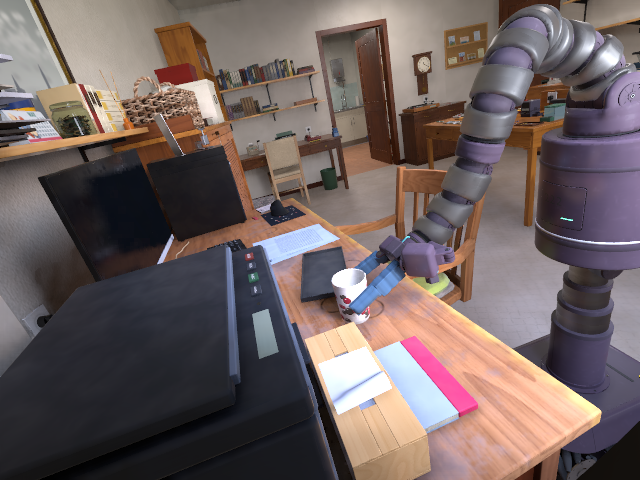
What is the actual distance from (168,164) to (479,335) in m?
1.38

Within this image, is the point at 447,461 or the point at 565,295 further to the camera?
the point at 565,295

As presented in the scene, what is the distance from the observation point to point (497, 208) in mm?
3048

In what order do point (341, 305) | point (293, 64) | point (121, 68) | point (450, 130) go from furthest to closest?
point (293, 64) > point (450, 130) > point (121, 68) > point (341, 305)

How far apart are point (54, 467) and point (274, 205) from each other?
140.2cm

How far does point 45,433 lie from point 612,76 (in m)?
1.14

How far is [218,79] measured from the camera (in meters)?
4.15

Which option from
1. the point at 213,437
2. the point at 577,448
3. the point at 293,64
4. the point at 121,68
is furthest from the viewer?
the point at 293,64

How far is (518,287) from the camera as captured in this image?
195.3 cm

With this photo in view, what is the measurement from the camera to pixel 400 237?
162.6cm

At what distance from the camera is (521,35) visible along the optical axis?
57.8 centimetres

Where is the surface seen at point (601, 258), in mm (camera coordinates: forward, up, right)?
(842, -48, 738)

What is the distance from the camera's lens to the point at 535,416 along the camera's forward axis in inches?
18.92

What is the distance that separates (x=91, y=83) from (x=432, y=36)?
489.6 centimetres

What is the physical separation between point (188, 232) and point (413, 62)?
187.39 inches

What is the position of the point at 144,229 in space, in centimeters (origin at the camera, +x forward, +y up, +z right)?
(106.9, 3.5, -58.4)

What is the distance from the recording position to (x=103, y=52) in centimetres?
180.7

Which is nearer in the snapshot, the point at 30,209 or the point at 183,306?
the point at 183,306

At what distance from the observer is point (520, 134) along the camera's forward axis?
2.42m

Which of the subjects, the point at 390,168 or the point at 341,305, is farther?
the point at 390,168

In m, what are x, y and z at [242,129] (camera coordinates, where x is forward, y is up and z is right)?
(4.620, 1.589, -1.114)

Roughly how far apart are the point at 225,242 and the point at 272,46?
157.34 inches

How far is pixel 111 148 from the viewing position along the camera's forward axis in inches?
64.64
